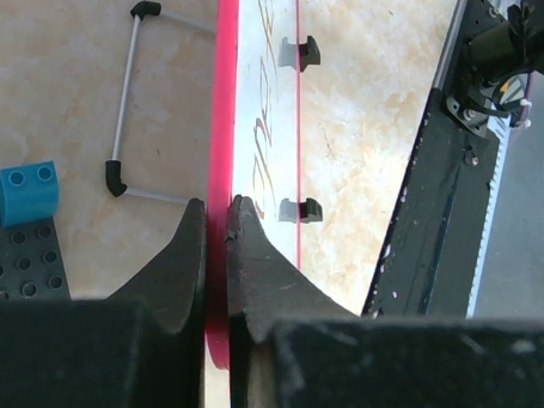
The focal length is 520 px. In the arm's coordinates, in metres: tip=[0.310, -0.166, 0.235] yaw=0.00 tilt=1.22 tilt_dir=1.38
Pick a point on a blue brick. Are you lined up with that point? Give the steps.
Blue brick: pixel (28, 182)
Spot straight below the gripper: (67, 264)
Error right in the picture: about -0.034 m
Error up in the picture: about 0.042 m
Picture right, in the arm's axes = (cos(yaw), sin(yaw)) = (cos(0.00), sin(0.00)) = (1.000, 0.000)
Picture up, in the arm's axes = (-sin(yaw), cos(yaw)) = (0.000, 1.000)
Move = error right * picture right + error up * picture up = -0.034 * (1.000, 0.000) + 0.042 * (0.000, 1.000) = (-0.034, 0.042) m
Target = tip + move = (0.310, -0.166) + (-0.034, 0.042) = (0.276, -0.124) m
Distance to move = sqrt((-0.034)^2 + 0.042^2) = 0.054 m
Lined up (within 0.02 m)? 0.054 >= 0.02, so no
